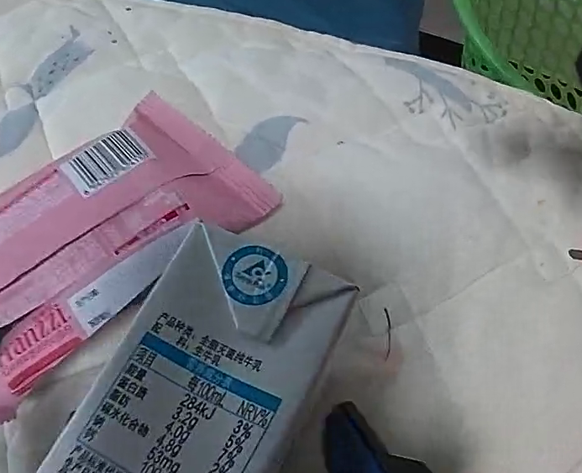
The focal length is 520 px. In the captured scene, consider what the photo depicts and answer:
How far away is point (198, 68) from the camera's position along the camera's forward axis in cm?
23.5

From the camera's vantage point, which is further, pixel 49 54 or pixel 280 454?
pixel 49 54

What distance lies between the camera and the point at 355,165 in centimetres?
20.8

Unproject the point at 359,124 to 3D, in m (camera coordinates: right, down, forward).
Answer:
(0.031, -0.048, 0.220)

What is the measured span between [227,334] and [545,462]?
0.129 m

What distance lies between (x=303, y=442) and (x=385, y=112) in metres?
0.142

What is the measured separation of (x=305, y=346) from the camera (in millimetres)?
103

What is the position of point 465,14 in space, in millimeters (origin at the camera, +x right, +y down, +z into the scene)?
(131, -152, 327)

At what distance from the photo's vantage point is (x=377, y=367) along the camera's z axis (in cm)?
16.7

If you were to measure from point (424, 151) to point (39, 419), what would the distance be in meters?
0.182

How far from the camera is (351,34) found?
72.6cm

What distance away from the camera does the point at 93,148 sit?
0.181 meters

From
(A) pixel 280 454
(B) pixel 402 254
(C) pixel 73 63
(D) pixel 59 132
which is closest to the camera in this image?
(A) pixel 280 454

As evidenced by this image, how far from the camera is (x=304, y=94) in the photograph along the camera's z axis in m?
0.227

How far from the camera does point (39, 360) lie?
143mm

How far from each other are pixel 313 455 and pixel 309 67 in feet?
0.553

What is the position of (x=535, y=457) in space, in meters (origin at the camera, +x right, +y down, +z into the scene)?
(0.090, 0.071, 0.154)

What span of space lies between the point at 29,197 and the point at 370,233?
0.413ft

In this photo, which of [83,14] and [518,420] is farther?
[83,14]

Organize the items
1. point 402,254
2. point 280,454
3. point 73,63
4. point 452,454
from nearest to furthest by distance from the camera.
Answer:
point 280,454 → point 452,454 → point 402,254 → point 73,63

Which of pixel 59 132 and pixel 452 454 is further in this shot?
pixel 59 132

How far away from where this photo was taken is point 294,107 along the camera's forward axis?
0.223m

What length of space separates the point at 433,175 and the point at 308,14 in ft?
2.021
